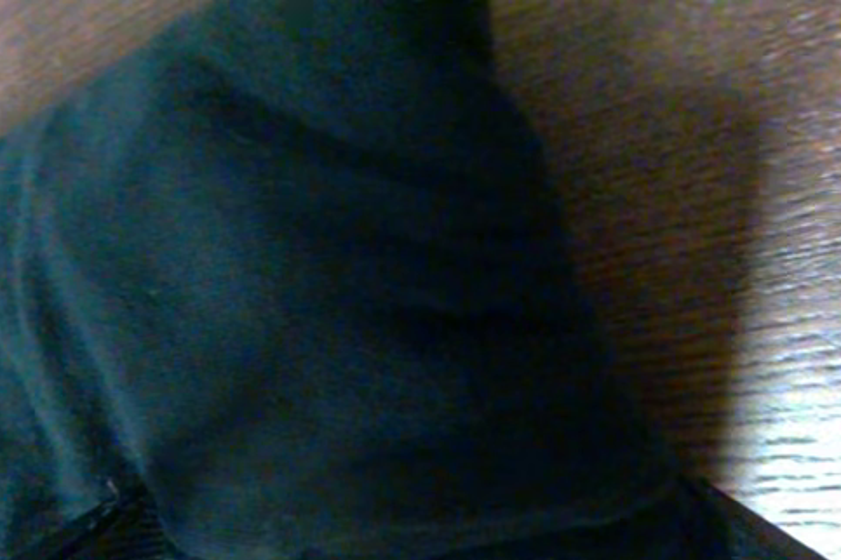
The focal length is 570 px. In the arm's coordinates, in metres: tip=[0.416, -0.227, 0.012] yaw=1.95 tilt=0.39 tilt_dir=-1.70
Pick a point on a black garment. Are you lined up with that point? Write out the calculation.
Black garment: pixel (225, 298)
Going straight down, the gripper lands at: (390, 517)
Error right in the picture ≈ -0.028 m
Error up in the picture ≈ 0.036 m
Picture right, in the arm's axes = (cos(yaw), sin(yaw)) = (cos(1.95), sin(1.95)) = (-0.370, 0.929)
Picture up, in the arm's axes = (-sin(yaw), cos(yaw)) = (-0.929, -0.370)
Move = error right × picture right + error up × picture up = -0.028 × (-0.370, 0.929) + 0.036 × (-0.929, -0.370) = (-0.023, -0.039) m
Target = tip + move = (0.416, -0.227) + (-0.023, -0.039) = (0.393, -0.266) m
Distance to move = √((-0.023)² + (-0.039)²) = 0.045 m
Lined up (within 0.02 m)? 0.045 ≥ 0.02, so no
